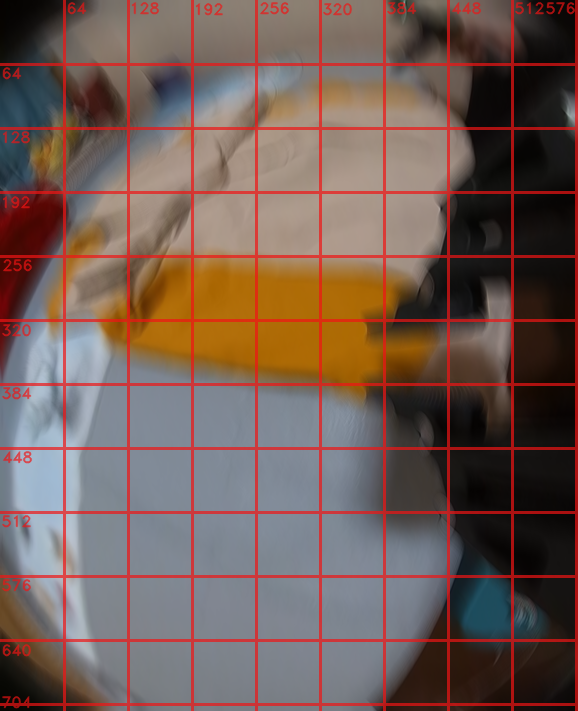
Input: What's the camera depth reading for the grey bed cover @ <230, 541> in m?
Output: 0.169
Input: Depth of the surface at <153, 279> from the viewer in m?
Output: 0.251
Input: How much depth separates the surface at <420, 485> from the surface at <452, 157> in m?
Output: 0.077
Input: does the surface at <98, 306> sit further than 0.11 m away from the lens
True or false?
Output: True.
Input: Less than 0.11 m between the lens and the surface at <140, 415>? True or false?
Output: False.
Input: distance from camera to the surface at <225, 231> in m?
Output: 0.256
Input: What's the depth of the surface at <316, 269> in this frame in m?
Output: 0.215
